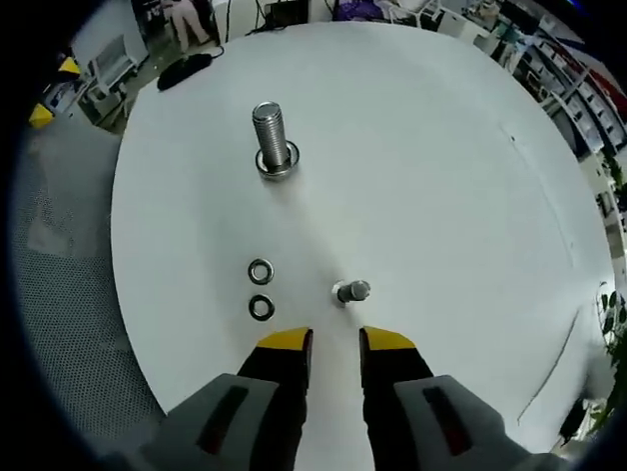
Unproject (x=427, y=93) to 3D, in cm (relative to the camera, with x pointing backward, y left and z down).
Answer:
(-22.0, -16.0, -20.6)

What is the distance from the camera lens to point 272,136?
12.7 centimetres

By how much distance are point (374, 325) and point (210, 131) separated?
247mm

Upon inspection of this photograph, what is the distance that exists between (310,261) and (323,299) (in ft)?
0.10

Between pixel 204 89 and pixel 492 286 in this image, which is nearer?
pixel 492 286

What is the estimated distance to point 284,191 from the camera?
0.555 feet

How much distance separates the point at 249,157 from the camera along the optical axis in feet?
0.59

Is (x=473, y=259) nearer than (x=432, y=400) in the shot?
No

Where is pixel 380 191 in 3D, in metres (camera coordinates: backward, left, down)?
(-0.169, -0.056, -0.037)

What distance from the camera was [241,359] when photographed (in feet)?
0.43

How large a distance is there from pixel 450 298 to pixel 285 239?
142 mm

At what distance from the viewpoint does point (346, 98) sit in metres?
0.21

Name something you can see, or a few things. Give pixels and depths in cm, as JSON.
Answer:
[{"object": "small threaded stud", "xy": [353, 291], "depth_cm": 8.8}, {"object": "larger bolt", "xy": [273, 140], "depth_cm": 13.1}, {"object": "counter", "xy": [442, 147], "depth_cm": 18.7}]

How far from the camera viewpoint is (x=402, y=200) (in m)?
0.17

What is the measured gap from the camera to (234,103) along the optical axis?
209mm

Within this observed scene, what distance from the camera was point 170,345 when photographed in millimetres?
131

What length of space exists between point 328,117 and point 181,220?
0.18 m

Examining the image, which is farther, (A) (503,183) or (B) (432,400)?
(A) (503,183)
